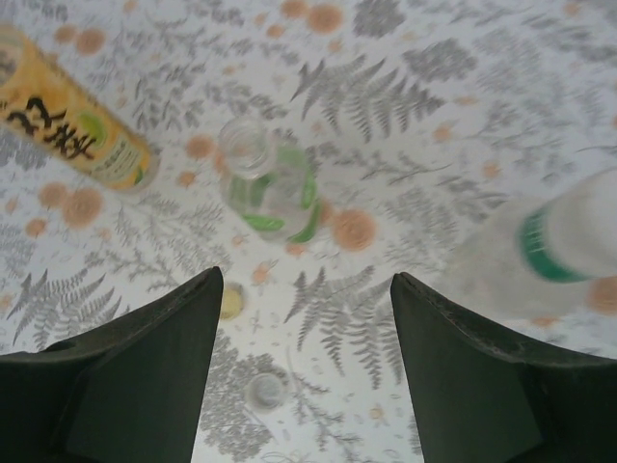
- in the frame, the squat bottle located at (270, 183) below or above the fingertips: Above.
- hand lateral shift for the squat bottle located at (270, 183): Left 1.0 inches.
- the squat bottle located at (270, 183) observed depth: 9.5 inches.
